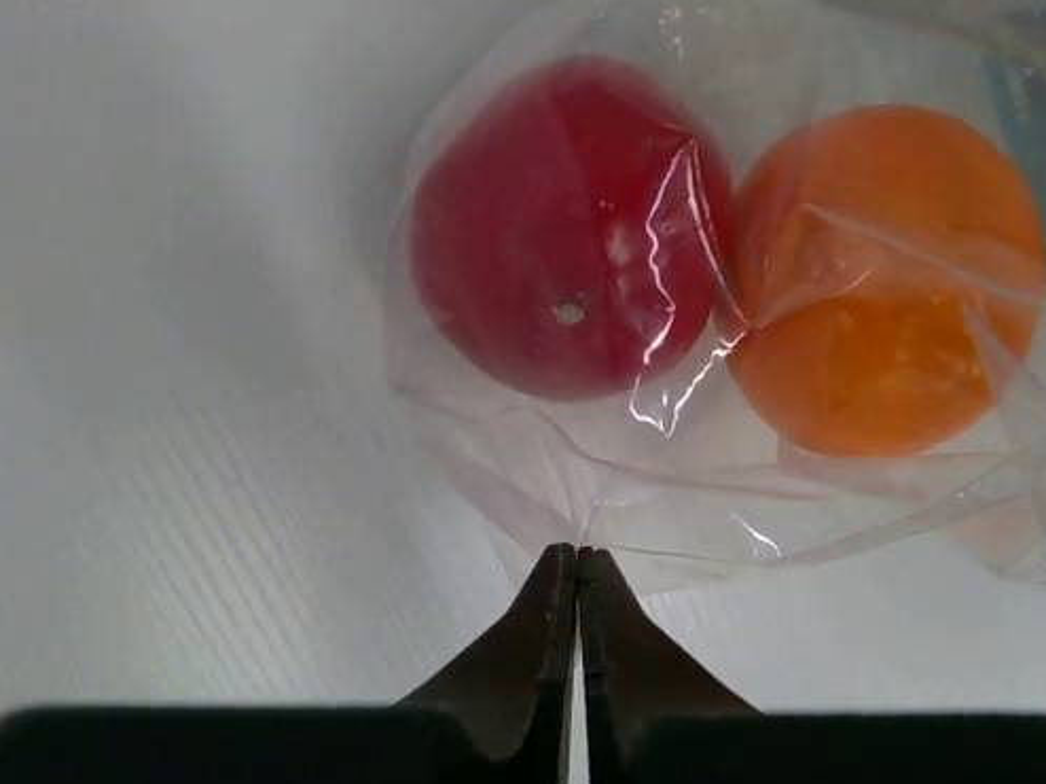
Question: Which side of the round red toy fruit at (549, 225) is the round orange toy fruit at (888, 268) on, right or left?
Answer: right

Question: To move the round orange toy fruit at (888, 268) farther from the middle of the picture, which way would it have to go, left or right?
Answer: right

